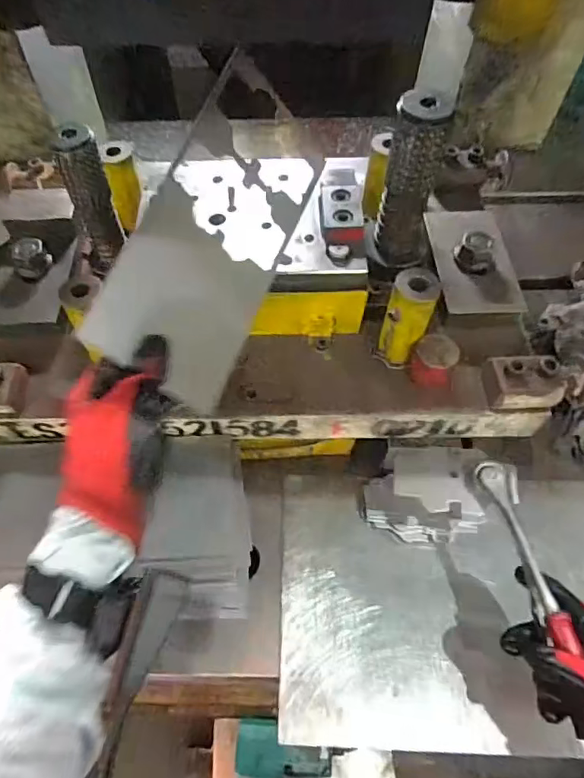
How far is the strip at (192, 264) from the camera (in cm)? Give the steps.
Opposite edges: (259, 70), (100, 363)
Real size ≈ 25.4 cm
Apparent size = √((259 - 100)² + (363 - 70)²) = 333 px
Focal length ≈ 520 px
Distance = focal length · real size / apparent size = 520 · 25.4 / 333 = 39.7 cm
